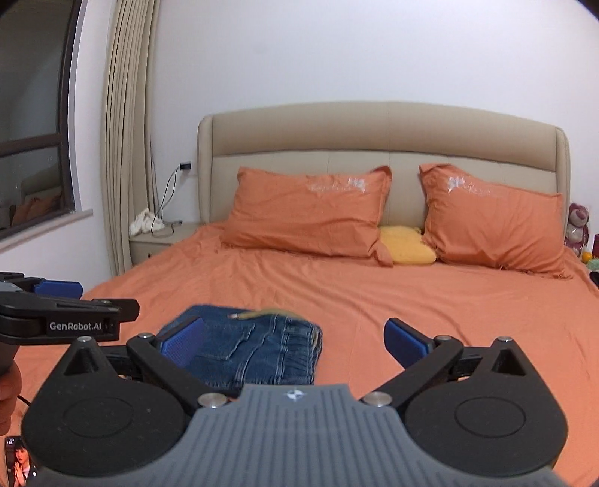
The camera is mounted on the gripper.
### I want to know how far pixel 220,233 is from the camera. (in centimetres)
124.0cm

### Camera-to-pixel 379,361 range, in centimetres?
48.7cm

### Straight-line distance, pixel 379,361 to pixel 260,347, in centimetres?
22.5cm

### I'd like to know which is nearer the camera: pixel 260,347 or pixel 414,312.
pixel 260,347

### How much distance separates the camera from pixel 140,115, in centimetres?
136.1cm

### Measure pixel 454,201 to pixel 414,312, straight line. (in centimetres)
52.9cm

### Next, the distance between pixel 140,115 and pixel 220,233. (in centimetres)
98.6cm

